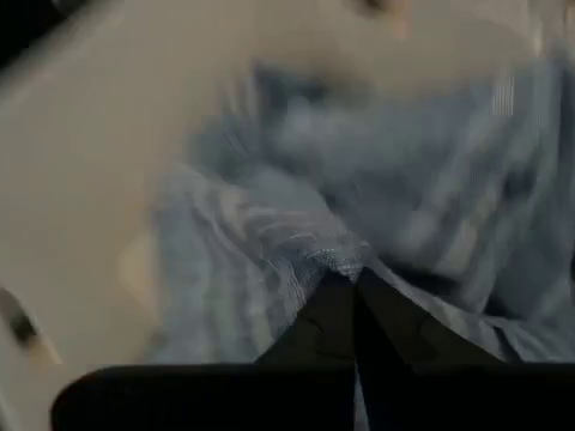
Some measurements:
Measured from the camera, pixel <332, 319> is 7.3 cm away.
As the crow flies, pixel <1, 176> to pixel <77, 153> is 5.9 cm.
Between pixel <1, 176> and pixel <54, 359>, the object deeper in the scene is pixel <1, 176>.
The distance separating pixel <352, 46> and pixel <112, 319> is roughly 33.3 cm.
